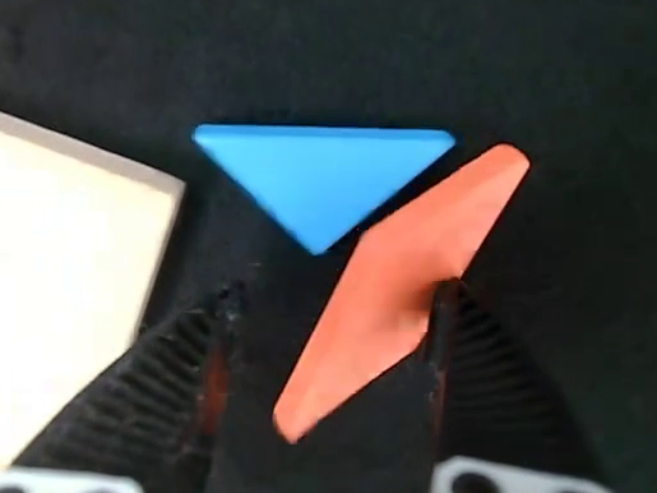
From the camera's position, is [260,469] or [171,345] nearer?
[171,345]

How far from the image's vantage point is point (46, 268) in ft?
0.394

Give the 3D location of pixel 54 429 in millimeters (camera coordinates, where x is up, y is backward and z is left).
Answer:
(-27, -85, 41)

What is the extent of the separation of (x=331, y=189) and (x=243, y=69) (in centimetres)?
2.7

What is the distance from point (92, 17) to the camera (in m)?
0.098

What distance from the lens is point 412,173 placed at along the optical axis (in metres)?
0.107

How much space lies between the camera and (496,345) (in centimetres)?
10.6

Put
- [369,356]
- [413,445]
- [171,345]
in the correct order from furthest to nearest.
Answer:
[413,445]
[369,356]
[171,345]

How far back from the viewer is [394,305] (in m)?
0.121

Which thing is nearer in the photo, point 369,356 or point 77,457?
point 77,457

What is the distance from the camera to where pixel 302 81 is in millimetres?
104

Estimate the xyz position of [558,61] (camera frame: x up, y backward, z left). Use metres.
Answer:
(0.033, -0.104, -0.040)

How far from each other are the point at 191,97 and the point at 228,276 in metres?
0.039

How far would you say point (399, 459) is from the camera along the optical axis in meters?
0.150

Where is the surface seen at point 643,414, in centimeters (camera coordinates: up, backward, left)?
(-3.9, -14.4, -7.4)

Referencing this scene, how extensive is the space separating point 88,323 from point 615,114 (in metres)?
0.115

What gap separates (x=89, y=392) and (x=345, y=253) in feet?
0.184

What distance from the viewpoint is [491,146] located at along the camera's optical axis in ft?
0.365

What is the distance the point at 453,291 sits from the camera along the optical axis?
4.58 inches

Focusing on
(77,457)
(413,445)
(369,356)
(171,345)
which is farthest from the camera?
(413,445)

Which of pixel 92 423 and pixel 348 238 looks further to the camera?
pixel 348 238

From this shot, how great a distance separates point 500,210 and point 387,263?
2.4 centimetres

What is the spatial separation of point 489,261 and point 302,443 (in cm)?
6.6
